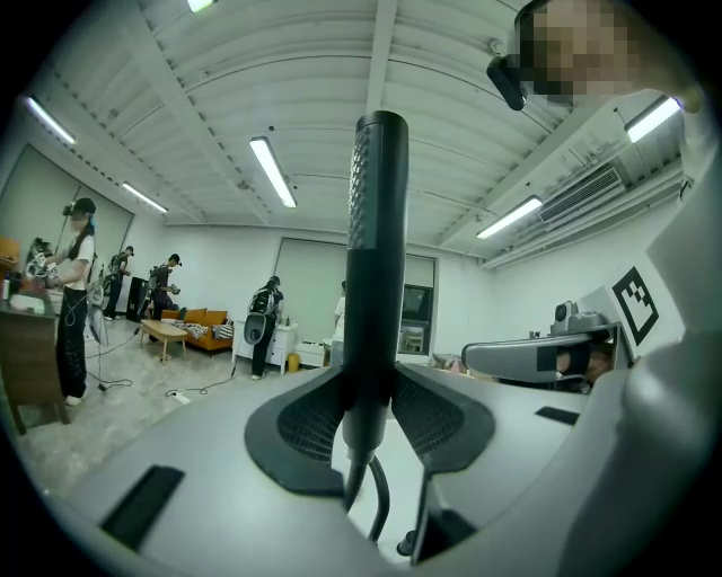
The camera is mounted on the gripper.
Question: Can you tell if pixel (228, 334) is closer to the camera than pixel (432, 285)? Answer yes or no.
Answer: yes

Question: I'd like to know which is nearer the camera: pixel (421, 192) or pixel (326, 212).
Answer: pixel (421, 192)

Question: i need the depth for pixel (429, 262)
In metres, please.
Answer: 3.56

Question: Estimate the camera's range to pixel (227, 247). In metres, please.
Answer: 3.04

